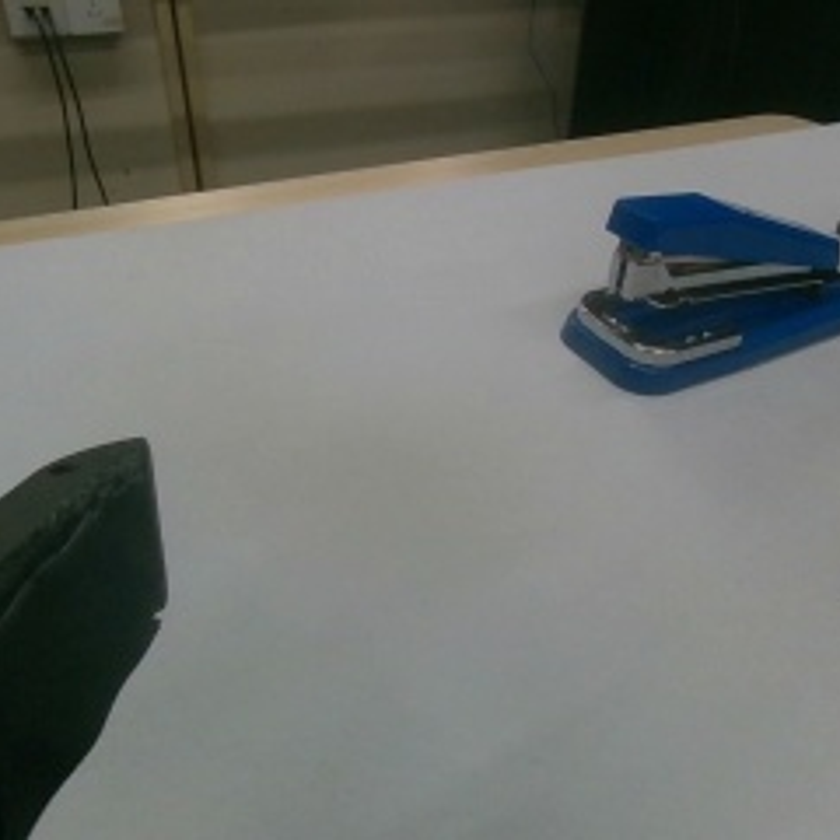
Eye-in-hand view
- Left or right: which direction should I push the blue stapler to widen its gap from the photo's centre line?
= right
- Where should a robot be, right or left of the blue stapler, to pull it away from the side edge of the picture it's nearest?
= left
